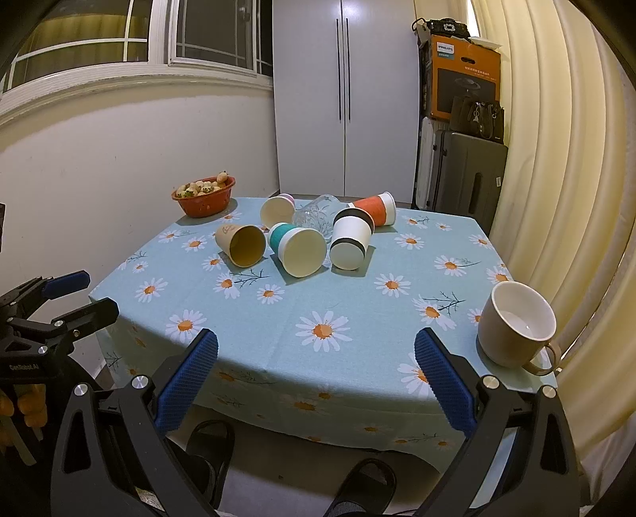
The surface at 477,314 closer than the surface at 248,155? yep
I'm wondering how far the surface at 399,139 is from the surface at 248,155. 98.7 cm or so.
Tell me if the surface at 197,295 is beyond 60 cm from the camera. nope
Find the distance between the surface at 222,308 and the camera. It's roughly 32.0 cm from the lens.
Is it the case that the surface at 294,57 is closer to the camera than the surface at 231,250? nope
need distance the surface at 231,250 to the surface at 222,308 The distance is about 11.7 cm.
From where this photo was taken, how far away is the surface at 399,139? Maybe 141.0 cm.
